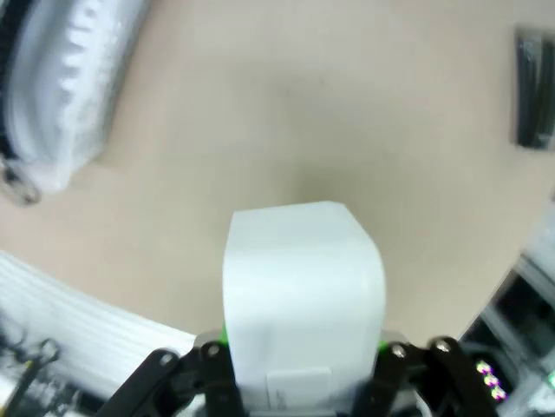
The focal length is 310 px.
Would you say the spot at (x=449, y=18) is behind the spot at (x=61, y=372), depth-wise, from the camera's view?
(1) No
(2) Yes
1
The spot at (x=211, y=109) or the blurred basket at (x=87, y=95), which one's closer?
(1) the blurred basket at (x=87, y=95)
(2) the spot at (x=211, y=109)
1
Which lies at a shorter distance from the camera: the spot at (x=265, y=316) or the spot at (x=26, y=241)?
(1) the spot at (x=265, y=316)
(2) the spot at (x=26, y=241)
1
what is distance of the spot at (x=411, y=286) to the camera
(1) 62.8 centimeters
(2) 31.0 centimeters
2
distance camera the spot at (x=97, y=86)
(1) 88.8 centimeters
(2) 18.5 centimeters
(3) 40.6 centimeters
2
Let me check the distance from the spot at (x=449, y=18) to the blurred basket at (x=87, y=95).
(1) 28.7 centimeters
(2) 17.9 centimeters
1
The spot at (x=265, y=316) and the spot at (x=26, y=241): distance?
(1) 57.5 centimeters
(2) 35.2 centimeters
2
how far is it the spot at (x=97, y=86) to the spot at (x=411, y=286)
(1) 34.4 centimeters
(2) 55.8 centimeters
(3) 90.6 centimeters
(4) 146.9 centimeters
1
